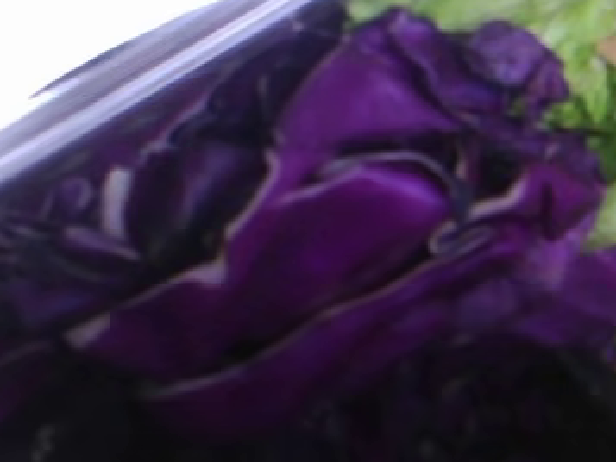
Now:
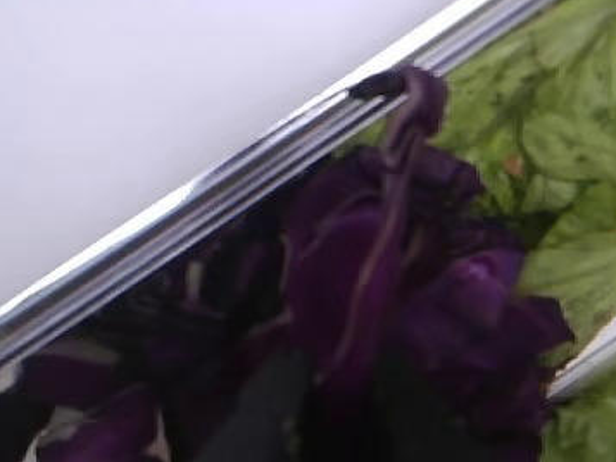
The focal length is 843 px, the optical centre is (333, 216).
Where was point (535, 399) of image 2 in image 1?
[607, 391]
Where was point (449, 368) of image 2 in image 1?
[492, 342]
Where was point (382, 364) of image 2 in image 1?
on the gripper
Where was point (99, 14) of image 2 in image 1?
out of view
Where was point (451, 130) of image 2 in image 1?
out of view
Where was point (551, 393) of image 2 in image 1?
out of view
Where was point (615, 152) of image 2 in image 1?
out of view
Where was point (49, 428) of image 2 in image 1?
out of view
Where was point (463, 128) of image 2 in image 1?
out of view
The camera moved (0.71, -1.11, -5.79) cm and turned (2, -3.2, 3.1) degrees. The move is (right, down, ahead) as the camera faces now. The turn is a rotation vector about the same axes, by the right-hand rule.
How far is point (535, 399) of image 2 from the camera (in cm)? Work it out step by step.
In image 1: (607, 391)
Lens distortion: small
With the camera's turn undone = (607, 391) rotated by (-2, 3.2, -3.1) degrees = (673, 409)
Disparity in x = 673 - 535 = 138 px
Pixels from centre = 673 - 333 = 340 px
Depth = (focal length * move right - pixels from centre * move ahead) / disparity = (843 * 0.71 - 340 * (-5.79)) / 138 = (598.53 - (-1968.6)) / 138 = 2567.13 / 138 = 18.6 cm
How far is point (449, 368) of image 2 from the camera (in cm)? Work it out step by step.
In image 1: (492, 342)
Lens distortion: small
With the camera's turn undone = (492, 342) rotated by (-2, 3.2, -3.1) degrees = (550, 364)
Disparity in x = 550 - 449 = 101 px
Pixels from centre = 550 - 333 = 217 px
Depth = (focal length * move right - pixels from centre * move ahead) / disparity = (843 * 0.71 - 217 * (-5.79)) / 101 = (598.53 - (-1256.43)) / 101 = 1854.96 / 101 = 18.4 cm
